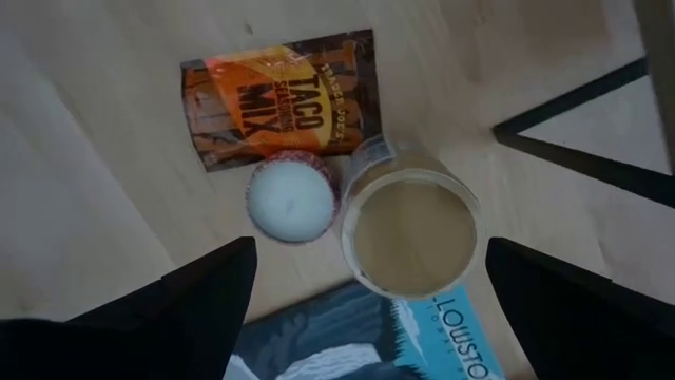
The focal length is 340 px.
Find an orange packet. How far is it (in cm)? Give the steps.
Position in the image: (281, 95)
Edge pixels: (186, 118), (377, 88)
Apparent size = √((377 − 186)² + (118 − 88)²) = 193 px
True size ≈ 12.5 cm
Depth = focal length × true size ÷ apparent size = 340 × 12.5 ÷ 193 = 22.0 cm
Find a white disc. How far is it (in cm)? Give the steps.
Position in the image: (290, 198)
Edge pixels: (292, 150), (292, 243)
Apparent size = 243 − 150 = 93 px
True size ≈ 6.2 cm
Depth = focal length × true size ÷ apparent size = 340 × 6.2 ÷ 93 = 22.7 cm
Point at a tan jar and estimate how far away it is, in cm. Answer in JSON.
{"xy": [410, 228], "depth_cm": 13.9}
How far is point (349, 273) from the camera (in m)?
0.27
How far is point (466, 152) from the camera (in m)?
0.24
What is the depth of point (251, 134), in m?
0.23
